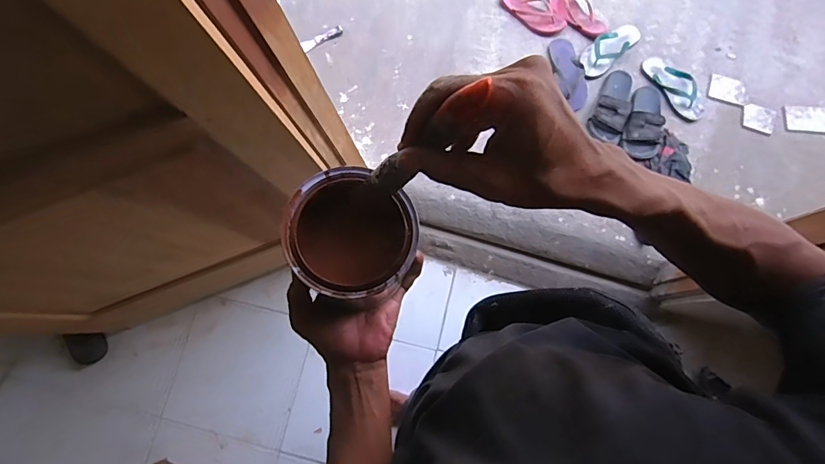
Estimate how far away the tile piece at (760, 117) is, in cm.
137.2
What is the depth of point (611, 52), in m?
1.422
